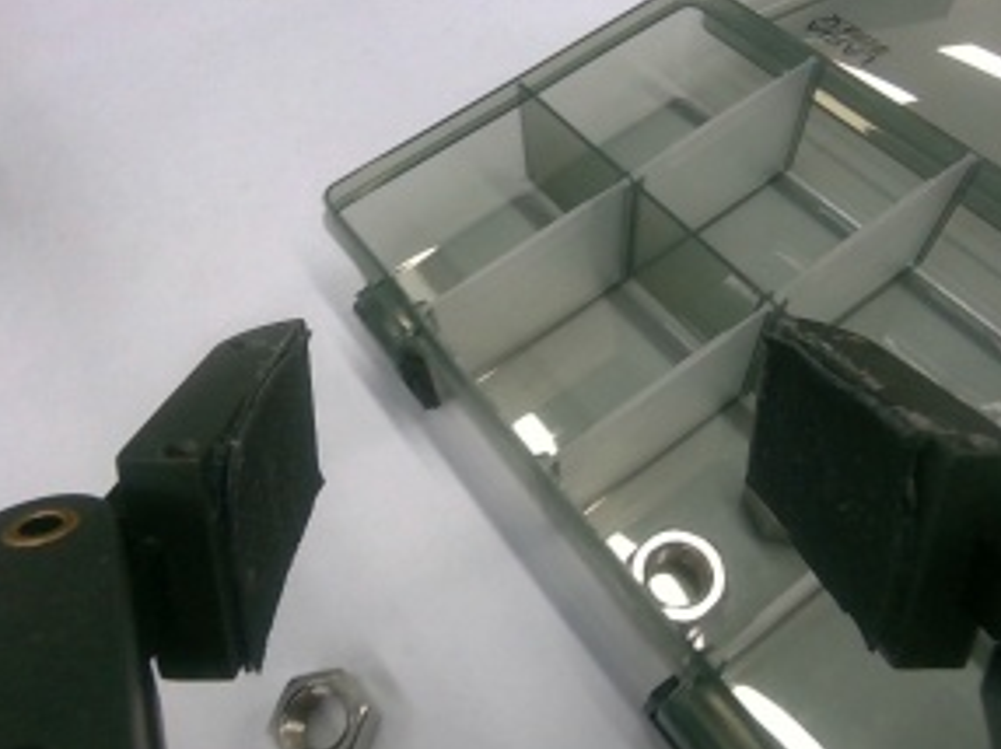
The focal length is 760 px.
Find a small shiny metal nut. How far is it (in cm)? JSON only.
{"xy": [327, 698], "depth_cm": 17.7}
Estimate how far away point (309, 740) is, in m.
0.175
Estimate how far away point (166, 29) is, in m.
0.313
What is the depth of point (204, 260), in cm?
24.9
